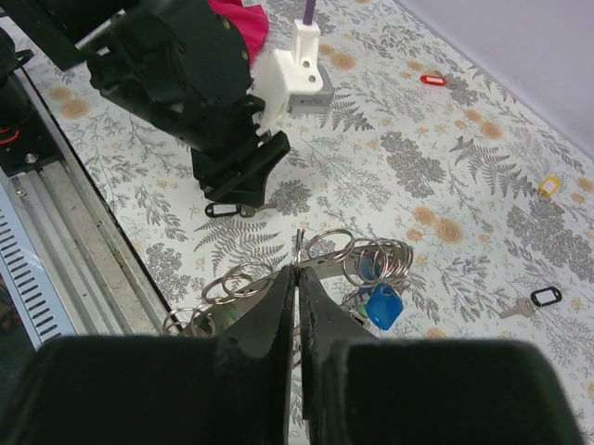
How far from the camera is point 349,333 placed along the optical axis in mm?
81

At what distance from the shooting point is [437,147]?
595 mm

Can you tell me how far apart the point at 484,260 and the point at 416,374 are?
536 mm

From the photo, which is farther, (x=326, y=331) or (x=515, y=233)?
(x=515, y=233)

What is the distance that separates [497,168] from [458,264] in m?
0.204

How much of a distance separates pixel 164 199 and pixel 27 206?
16.8 centimetres

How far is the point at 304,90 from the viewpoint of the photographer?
295 millimetres

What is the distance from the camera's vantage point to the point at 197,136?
0.305 metres

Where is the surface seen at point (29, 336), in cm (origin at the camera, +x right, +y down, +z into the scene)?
(-29.2, 11.8, 38.7)

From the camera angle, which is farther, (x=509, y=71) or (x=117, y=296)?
(x=509, y=71)

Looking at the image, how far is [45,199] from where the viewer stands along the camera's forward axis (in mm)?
463

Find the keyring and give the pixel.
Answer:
[376, 260]

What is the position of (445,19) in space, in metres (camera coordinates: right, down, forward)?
(0.300, -0.429, 0.744)

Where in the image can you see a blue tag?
[380,304]

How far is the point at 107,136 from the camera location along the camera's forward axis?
1.706 ft

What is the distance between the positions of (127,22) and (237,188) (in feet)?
0.590

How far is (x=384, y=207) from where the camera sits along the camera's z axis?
52.5cm

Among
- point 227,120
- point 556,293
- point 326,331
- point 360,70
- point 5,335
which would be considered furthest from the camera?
point 360,70

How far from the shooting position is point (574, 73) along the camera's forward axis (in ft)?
2.016
